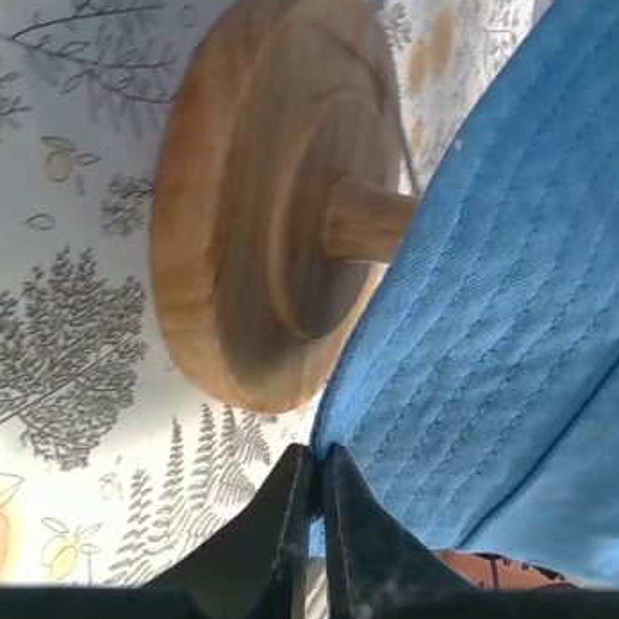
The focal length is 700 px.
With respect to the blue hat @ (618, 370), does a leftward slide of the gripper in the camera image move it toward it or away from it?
away from it
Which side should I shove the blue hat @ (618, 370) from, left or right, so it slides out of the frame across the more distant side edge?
right
